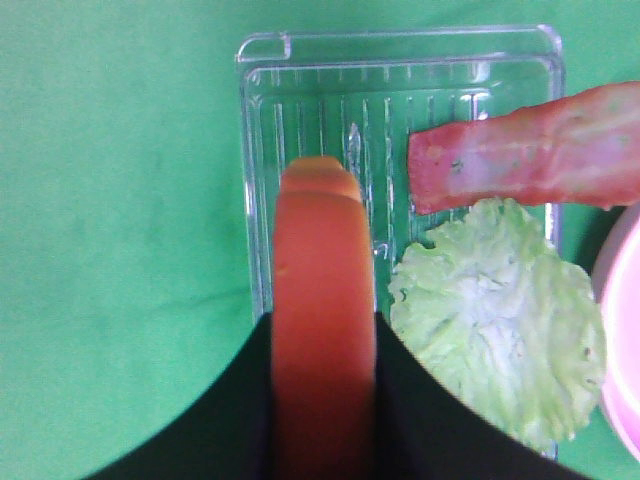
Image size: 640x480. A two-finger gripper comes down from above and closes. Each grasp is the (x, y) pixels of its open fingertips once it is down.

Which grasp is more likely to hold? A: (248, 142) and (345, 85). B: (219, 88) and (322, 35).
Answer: B

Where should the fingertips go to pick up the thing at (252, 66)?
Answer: [[265, 8], [283, 105]]

